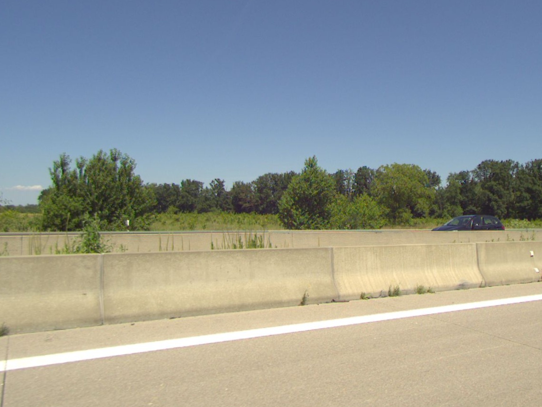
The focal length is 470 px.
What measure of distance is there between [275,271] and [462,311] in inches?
109

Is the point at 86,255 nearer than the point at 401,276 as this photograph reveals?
Yes

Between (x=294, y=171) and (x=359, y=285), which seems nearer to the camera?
(x=359, y=285)

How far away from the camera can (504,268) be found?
9.49m

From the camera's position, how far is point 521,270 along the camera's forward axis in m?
9.63

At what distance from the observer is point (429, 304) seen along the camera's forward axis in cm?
699

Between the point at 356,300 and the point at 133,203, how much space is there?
2536 cm

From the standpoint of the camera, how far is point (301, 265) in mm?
7405

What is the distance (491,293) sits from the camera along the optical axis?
25.7ft

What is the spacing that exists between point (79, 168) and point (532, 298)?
2752cm

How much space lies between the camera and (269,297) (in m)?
6.92

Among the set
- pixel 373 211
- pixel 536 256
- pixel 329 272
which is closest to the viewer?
pixel 329 272

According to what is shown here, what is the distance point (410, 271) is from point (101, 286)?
518cm

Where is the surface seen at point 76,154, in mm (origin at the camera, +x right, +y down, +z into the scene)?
(-11807, -2838, 29374)

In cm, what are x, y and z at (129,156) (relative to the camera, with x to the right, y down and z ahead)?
(-919, -293, 3134)

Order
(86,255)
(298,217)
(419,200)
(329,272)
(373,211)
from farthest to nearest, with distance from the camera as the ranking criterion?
(419,200) → (373,211) → (298,217) → (329,272) → (86,255)

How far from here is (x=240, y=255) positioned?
22.8 ft

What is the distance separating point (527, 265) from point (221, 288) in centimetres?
707

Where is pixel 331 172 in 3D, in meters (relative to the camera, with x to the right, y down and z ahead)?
(4.61, -2.27, 35.51)

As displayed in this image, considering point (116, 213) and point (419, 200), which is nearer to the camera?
point (116, 213)

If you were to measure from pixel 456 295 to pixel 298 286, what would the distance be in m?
2.75

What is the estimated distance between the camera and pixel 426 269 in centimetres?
858

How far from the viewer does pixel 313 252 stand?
7.53m
